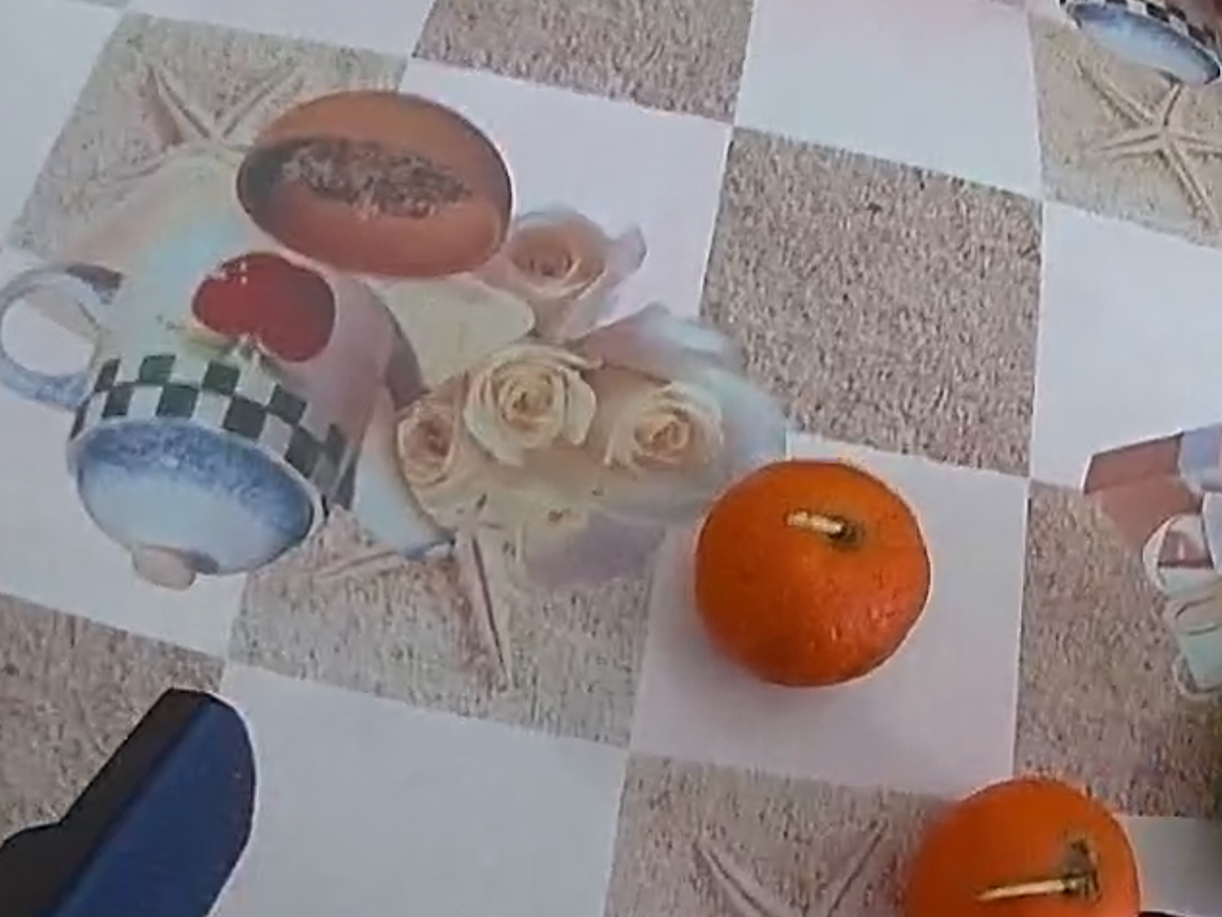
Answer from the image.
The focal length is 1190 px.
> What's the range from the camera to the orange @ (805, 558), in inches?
Around 6.6 in
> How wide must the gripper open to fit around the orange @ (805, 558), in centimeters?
Around 3.5 cm
